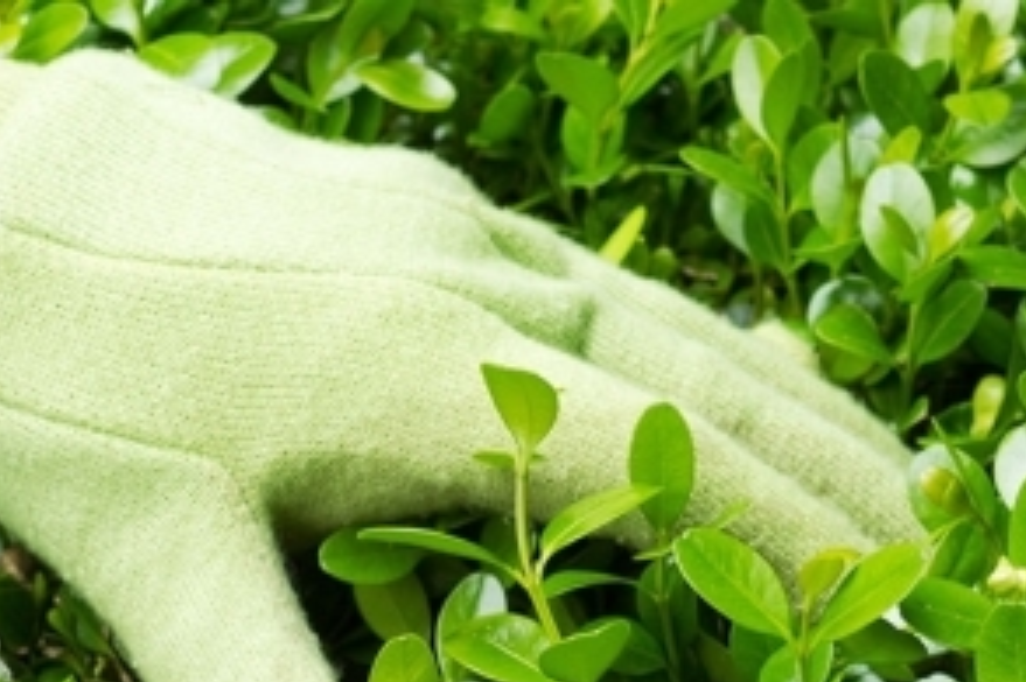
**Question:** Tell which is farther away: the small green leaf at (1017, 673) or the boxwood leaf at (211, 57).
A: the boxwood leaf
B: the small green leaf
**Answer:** A

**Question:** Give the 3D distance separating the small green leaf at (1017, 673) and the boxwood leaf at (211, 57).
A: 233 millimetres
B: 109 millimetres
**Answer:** A

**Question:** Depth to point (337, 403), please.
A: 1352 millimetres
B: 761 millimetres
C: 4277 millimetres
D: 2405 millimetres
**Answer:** B

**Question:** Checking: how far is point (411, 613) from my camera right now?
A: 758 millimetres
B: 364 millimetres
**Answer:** A

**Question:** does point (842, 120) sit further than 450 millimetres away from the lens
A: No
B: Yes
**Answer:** B

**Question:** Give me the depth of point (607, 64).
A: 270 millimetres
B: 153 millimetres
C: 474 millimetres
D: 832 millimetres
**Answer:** D

